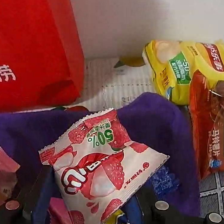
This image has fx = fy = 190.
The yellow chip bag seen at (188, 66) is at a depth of 229 millimeters.
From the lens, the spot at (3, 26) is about 136 millimeters away.
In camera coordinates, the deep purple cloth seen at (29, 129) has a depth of 220 millimeters.
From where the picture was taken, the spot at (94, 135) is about 119 millimeters away.
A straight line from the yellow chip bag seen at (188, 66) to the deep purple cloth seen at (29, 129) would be 226 millimeters long.
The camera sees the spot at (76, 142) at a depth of 121 millimeters.
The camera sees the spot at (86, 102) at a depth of 271 millimeters.
